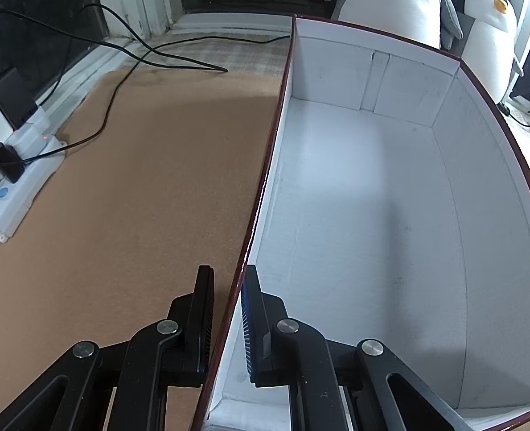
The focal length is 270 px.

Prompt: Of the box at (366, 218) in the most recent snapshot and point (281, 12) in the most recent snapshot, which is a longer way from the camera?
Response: point (281, 12) in the most recent snapshot

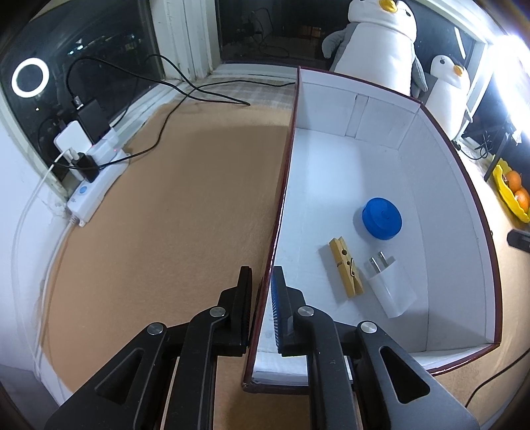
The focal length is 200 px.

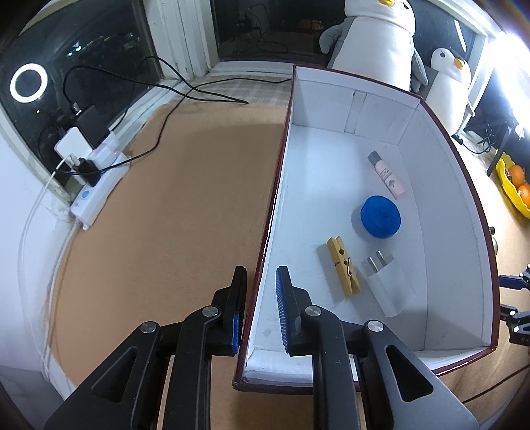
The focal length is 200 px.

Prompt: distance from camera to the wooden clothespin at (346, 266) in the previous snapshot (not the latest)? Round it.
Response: 7 inches

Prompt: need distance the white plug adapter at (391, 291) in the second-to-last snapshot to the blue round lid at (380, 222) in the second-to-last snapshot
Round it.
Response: 3 inches

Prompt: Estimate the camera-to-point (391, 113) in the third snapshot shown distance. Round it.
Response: 9 inches

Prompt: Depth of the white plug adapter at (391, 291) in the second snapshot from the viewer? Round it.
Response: 6 inches

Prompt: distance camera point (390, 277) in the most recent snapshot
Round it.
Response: 6 inches

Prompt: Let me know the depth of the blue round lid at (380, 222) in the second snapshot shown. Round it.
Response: 8 inches

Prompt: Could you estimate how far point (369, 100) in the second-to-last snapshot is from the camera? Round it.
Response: 9 inches

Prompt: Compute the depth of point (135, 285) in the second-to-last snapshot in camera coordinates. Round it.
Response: 7 inches

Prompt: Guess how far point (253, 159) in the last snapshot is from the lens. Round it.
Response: 10 inches

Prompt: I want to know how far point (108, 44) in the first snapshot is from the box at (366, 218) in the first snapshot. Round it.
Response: 19 inches

